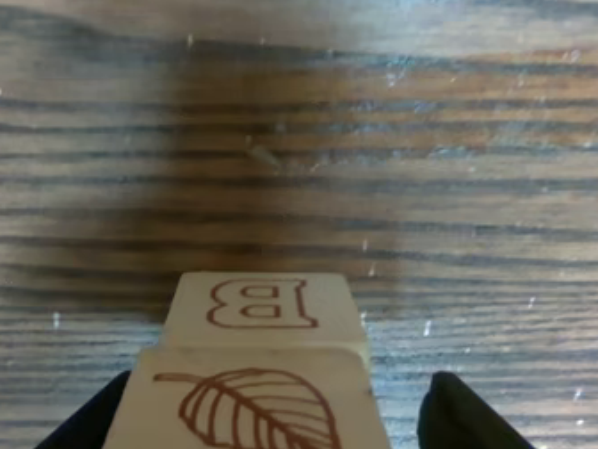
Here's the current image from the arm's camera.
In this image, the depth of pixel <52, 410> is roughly 11.5cm.
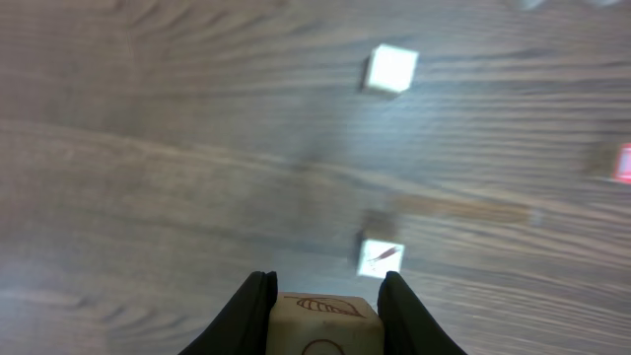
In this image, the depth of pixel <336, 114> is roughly 27.8cm.
